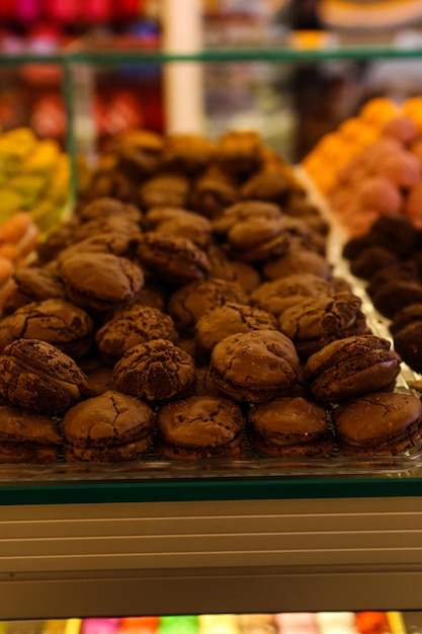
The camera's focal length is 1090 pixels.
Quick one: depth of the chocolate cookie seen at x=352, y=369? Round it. 0.54 m.
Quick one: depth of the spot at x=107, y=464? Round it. 0.52 m.
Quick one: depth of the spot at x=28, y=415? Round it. 0.54 m.
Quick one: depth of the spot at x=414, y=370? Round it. 0.61 m.
